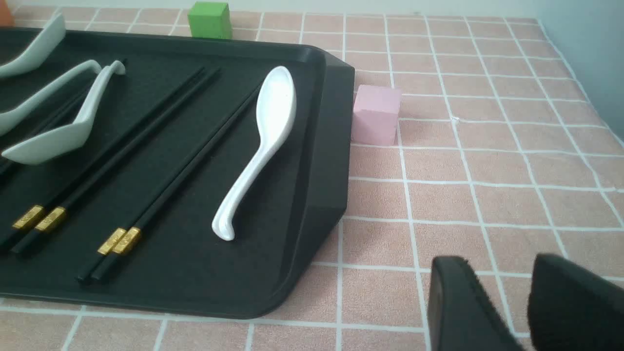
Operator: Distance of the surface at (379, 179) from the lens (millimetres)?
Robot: 341 mm from the camera.
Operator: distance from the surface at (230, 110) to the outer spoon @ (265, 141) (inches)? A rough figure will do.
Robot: Around 3 in, point to point.
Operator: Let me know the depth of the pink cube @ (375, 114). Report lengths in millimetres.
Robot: It's 351 mm away.
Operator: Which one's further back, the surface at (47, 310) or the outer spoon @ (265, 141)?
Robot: The more distant is the outer spoon @ (265, 141).
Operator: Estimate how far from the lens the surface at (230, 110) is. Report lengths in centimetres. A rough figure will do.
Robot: The surface at (230, 110) sits about 40 cm away.
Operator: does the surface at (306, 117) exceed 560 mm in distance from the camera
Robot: no
